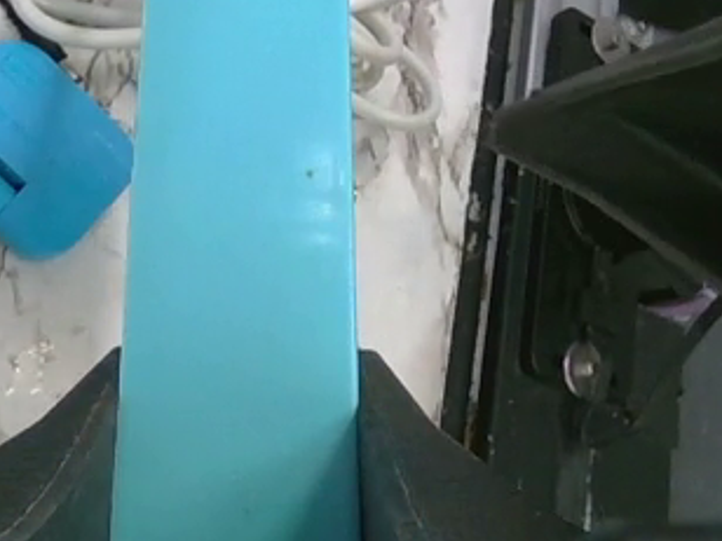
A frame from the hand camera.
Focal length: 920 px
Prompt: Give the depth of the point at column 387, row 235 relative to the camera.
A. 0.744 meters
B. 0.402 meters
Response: B.

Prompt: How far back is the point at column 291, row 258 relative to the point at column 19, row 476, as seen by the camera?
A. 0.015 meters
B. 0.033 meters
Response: B.

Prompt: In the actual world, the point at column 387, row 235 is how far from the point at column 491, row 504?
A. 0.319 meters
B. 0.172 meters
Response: A.

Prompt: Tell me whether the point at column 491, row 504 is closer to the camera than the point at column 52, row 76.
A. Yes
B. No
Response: A.

